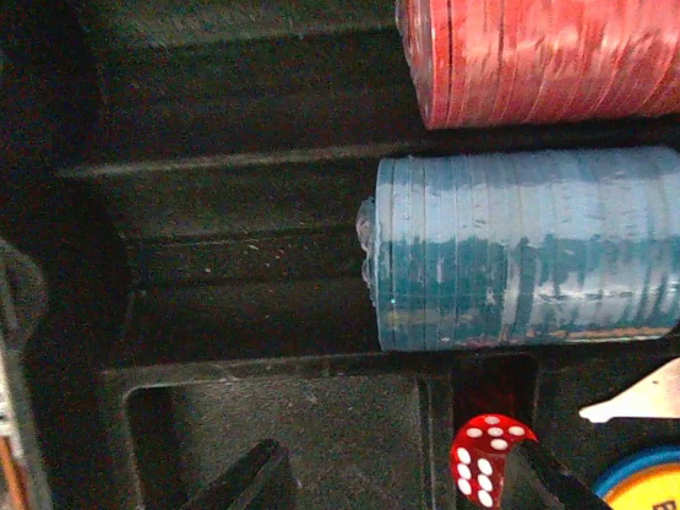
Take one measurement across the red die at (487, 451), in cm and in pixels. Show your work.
Actual span ≈ 2.1 cm
Edges: (464, 495), (507, 416)
Span in the image = √((507 − 464)² + (495 − 416)²) = 90 px
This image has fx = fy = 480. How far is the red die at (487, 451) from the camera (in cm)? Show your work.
Depth = focal length × actual span / span in the image = 480 × 2.1 / 90 = 11.2 cm
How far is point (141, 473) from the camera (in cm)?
11.5
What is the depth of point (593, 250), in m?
0.08
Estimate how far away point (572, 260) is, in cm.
8.1
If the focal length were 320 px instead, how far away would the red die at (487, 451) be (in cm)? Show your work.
Depth = focal length × actual span / span in the image = 320 × 2.1 / 90 = 7.5 cm
